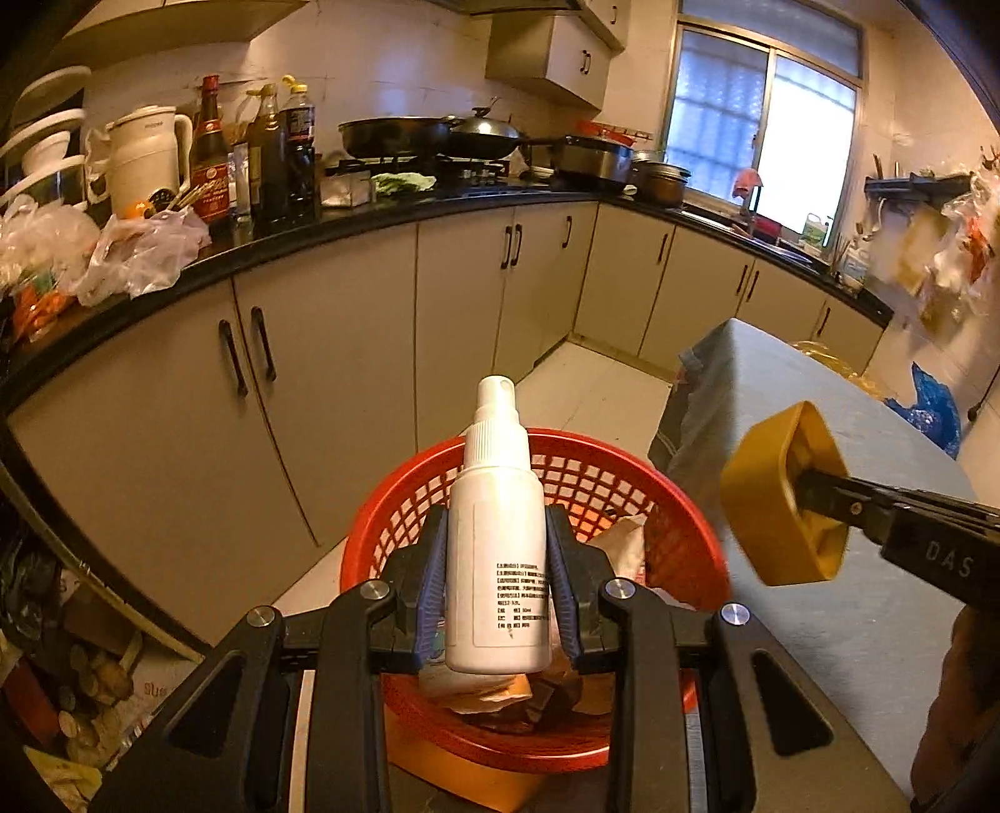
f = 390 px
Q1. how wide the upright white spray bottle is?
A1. About 28 mm across.

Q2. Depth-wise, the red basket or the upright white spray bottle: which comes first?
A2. I'd say the upright white spray bottle.

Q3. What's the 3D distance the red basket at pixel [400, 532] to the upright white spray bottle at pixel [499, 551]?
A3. My estimate is 144 mm.

